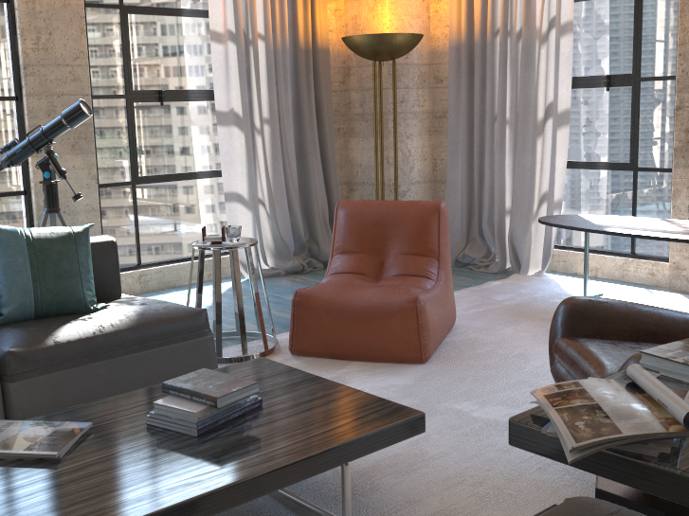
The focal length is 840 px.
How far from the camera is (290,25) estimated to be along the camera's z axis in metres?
6.71

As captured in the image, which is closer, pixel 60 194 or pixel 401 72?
pixel 60 194

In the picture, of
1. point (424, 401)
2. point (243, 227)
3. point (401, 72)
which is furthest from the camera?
point (401, 72)

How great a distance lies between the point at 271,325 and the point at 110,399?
6.01 feet

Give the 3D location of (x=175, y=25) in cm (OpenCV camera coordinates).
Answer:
(-126, -174, 621)

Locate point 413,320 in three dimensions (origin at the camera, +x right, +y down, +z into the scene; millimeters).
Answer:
(348, 315, 4247)

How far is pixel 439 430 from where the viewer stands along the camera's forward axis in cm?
340

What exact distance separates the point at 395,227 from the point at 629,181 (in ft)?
7.15

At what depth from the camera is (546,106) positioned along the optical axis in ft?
20.4

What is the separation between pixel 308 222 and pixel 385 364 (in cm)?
274

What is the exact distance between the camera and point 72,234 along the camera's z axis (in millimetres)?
4009

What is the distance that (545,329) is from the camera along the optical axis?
191 inches

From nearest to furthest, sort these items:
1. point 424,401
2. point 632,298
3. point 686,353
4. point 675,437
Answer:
1. point 675,437
2. point 686,353
3. point 424,401
4. point 632,298

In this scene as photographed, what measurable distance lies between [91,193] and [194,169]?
0.90 metres

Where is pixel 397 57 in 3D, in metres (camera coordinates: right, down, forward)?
(0.40, -1.50, 6.27)

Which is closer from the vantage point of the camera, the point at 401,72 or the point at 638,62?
the point at 638,62

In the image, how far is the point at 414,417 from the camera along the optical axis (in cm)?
272

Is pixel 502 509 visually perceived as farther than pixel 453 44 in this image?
No

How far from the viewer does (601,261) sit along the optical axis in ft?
20.6

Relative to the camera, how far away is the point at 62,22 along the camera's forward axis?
5557 millimetres

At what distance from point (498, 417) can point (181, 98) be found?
383 cm

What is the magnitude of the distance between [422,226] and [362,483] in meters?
2.11

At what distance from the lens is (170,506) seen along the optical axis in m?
2.14
